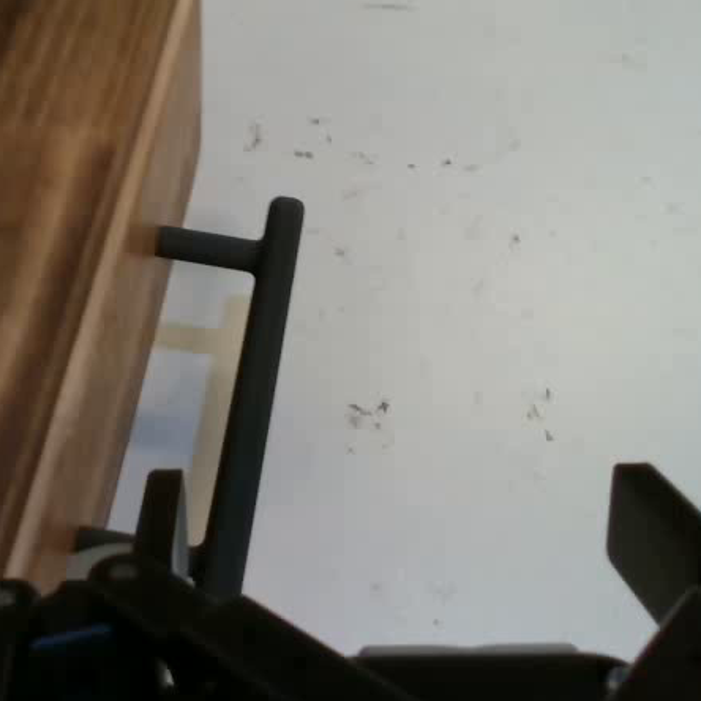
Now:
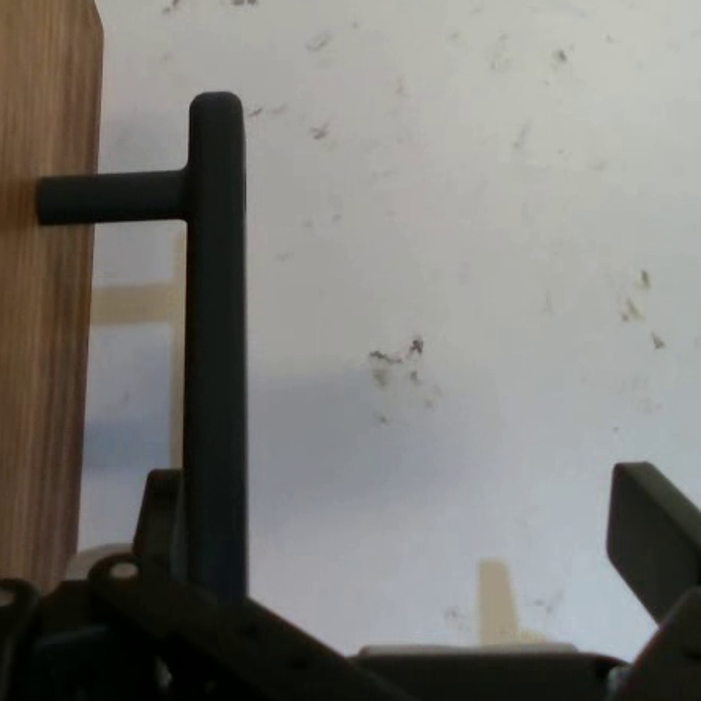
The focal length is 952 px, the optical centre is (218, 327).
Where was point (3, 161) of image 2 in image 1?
[153, 205]
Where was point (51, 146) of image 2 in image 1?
[169, 210]
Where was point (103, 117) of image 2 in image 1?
[188, 209]
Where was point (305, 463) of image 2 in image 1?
[291, 468]
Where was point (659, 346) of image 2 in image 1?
[549, 439]
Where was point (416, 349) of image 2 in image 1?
[382, 408]
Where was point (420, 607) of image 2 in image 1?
[355, 578]
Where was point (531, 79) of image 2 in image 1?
[493, 249]
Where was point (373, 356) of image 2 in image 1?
[352, 407]
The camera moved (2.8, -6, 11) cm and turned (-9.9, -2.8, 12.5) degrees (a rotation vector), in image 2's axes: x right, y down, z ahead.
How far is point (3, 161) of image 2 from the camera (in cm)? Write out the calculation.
In image 1: (153, 205)
Lens distortion: small
Without the rotation = (153, 205) rotated by (9.9, 2.8, -12.5) degrees = (154, 47)
Parallax in x = 154 − 3 = 151 px
Pixels from centre = 154 − 218 = -64 px
Depth = (focal length × move right − pixels from centre × move ahead) ÷ parallax = (952 × 2.8 − (-64) × 11) ÷ 151 = (2665.6 − (-704)) ÷ 151 = 3369.6 ÷ 151 = 22.3 cm
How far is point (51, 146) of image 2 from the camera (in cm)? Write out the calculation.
In image 1: (169, 210)
Lens distortion: small
Without the rotation = (169, 210) rotated by (9.9, 2.8, -12.5) degrees = (171, 48)
Parallax in x = 171 − 51 = 120 px
Pixels from centre = 171 − 218 = -47 px
Depth = (focal length × move right − pixels from centre × move ahead) ÷ parallax = (952 × 2.8 − (-47) × 11) ÷ 120 = (2665.6 − (-517)) ÷ 120 = 3182.6 ÷ 120 = 26.5 cm
